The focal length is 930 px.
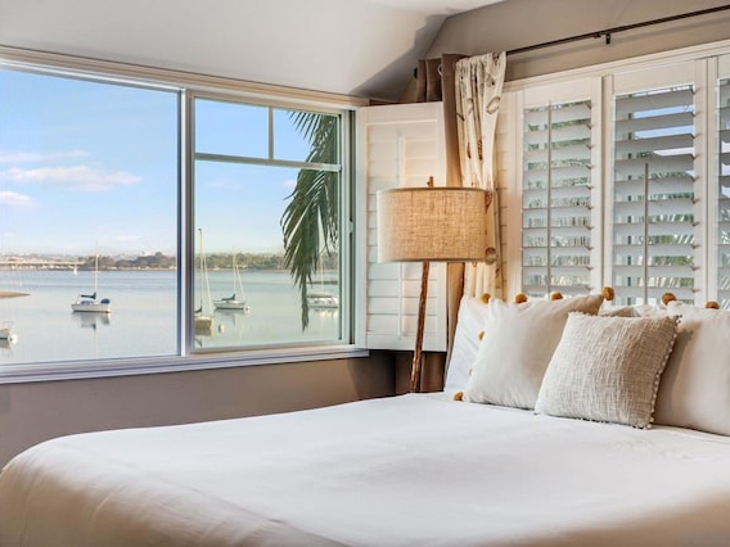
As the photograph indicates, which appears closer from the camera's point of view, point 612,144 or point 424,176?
point 612,144

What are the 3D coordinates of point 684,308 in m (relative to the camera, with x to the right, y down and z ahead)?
(1.09, 0.12, 3.16)

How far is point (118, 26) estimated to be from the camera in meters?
3.81

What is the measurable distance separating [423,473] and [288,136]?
2.65 m

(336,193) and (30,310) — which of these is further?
(336,193)

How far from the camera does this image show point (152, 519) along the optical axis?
2.02 meters

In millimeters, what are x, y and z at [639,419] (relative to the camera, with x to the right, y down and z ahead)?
(861, 458, 2912)

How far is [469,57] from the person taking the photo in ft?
14.6

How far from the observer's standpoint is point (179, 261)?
13.9 feet

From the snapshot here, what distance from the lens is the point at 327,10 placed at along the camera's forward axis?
4.27m

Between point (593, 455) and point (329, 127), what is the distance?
8.89 ft

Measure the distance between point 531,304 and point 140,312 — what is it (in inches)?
68.2

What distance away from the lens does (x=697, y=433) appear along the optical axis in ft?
9.36

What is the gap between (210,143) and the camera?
14.2 feet

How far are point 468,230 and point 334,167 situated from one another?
3.36 feet

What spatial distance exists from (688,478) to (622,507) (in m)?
0.37

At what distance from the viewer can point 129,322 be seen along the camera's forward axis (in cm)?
409

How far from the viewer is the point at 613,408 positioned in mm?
2955

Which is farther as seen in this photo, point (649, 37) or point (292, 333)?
point (292, 333)

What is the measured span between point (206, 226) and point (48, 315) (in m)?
0.84

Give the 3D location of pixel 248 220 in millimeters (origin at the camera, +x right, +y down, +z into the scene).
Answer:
(-562, -258, 4484)
